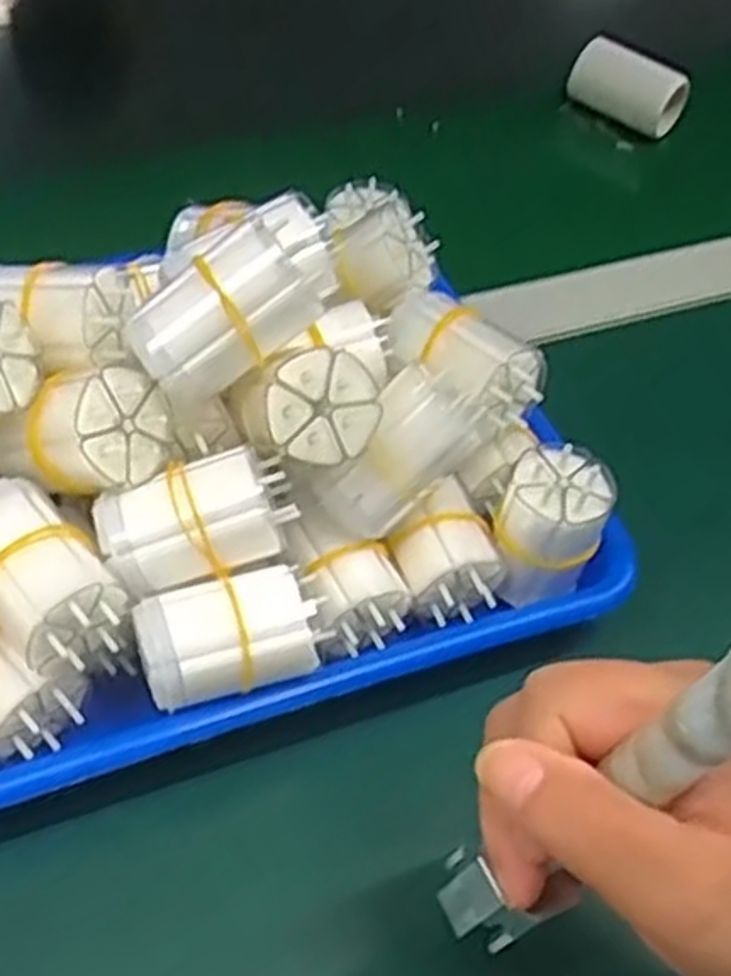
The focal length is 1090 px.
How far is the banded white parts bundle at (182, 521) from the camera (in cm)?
36.5
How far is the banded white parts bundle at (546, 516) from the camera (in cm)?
41.7
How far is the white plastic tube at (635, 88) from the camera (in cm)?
65.8
